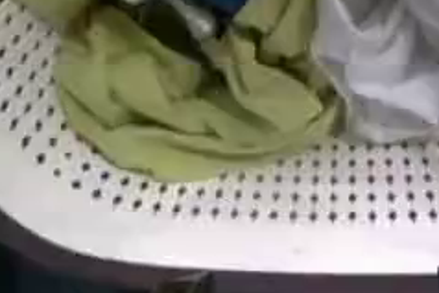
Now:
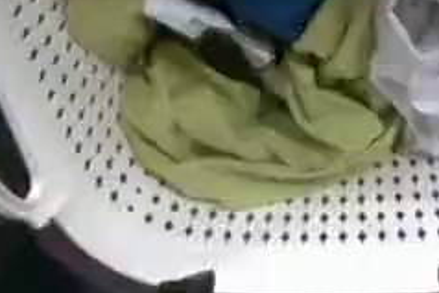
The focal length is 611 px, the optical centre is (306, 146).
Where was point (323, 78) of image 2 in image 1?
[264, 53]
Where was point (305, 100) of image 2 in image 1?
[244, 73]
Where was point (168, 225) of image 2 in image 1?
[97, 193]
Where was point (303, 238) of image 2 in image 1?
[234, 215]
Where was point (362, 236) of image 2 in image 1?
[294, 216]
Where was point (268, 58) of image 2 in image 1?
[209, 29]
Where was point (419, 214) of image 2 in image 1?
[353, 197]
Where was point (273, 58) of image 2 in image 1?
[215, 29]
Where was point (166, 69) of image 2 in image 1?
[105, 33]
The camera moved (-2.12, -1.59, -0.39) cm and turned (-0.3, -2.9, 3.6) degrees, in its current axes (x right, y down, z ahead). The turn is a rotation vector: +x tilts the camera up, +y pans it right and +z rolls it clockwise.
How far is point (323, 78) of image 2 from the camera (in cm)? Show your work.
Match in image 1: (264, 53)
Lens distortion: small
Without the rotation = (264, 53) rotated by (0.3, 2.9, -3.6) degrees = (289, 52)
Disparity in x = 289 - 323 = -34 px
Pixels from centre = 289 - 306 = -17 px
Depth = (focal length * move right - pixels from centre * move ahead) / disparity = (611 * (-2.12) - (-17) * (-0.39)) / (-34) = (-1295.32 - 6.63) / (-34) = -1301.95 / (-34) = 38.3 cm
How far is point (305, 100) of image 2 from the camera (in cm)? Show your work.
Match in image 1: (244, 73)
Lens distortion: small
Without the rotation = (244, 73) rotated by (0.3, 2.9, -3.6) degrees = (271, 73)
Disparity in x = 271 - 305 = -34 px
Pixels from centre = 271 - 306 = -35 px
Depth = (focal length * move right - pixels from centre * move ahead) / disparity = (611 * (-2.12) - (-35) * (-0.39)) / (-34) = (-1295.32 - 13.65) / (-34) = -1308.97 / (-34) = 38.5 cm
